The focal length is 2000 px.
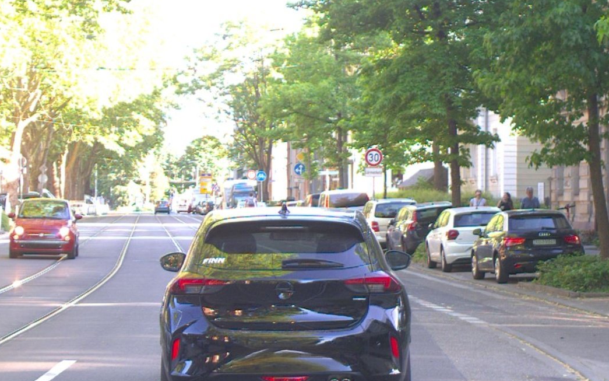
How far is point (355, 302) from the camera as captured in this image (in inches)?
502

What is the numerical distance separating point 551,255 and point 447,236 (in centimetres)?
910

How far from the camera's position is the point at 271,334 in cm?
1262

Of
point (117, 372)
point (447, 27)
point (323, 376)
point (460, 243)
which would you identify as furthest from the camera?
point (447, 27)

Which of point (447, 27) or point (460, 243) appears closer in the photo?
point (460, 243)

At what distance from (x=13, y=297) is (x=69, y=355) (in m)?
9.78

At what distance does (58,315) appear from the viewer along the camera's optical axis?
24388mm

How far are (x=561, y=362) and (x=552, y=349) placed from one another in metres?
1.84

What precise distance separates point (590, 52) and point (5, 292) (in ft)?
33.1

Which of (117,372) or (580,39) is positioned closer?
(117,372)

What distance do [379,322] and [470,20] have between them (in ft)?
128

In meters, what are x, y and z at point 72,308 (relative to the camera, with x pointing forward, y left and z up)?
(25.53, 2.98, -1.51)

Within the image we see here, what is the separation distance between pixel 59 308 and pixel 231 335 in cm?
1317

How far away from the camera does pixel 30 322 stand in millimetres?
23088

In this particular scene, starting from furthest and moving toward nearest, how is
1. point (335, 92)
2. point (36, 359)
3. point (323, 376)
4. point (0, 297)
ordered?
1. point (335, 92)
2. point (0, 297)
3. point (36, 359)
4. point (323, 376)

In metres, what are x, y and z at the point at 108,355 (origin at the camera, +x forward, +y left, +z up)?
(18.53, 1.82, -1.52)

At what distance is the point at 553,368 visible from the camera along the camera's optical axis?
1811cm

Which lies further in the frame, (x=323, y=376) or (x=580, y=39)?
(x=580, y=39)

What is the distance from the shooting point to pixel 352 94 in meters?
79.2

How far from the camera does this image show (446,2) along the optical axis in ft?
171

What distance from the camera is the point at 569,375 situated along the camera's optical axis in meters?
17.6

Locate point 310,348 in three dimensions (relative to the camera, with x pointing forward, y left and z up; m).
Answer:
(12.65, -0.04, -0.99)

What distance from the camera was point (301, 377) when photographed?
41.2 ft
